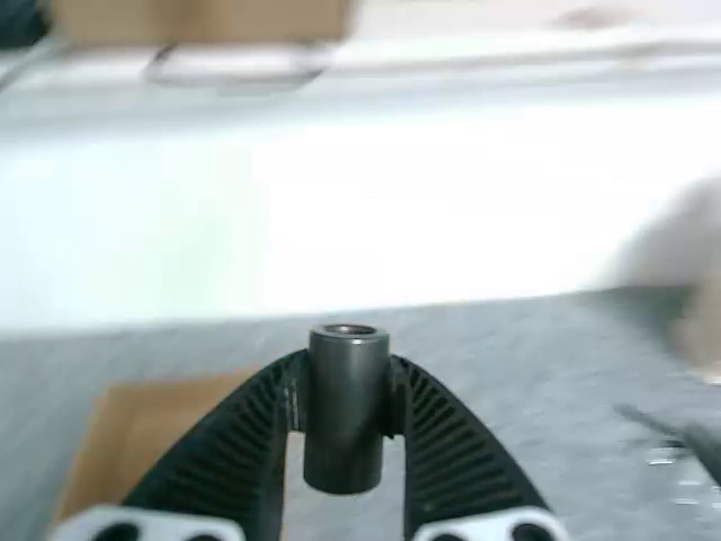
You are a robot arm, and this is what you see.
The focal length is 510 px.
- From where the camera stands, is the spot at pixel (661, 191) or the spot at pixel (64, 333) closer?
- the spot at pixel (661, 191)
- how far away is the spot at pixel (621, 329) from the camera in this shot
Report lengths in inches.
- approximately 18.9 inches
- Say the depth of the spot at pixel (171, 455). Report lengths in inches.
- approximately 3.4 inches
- Estimate, in the real 3D scene, the distance from the spot at pixel (647, 81) to the spot at pixel (661, 191). Report lengths in inches.
- approximately 4.1 inches
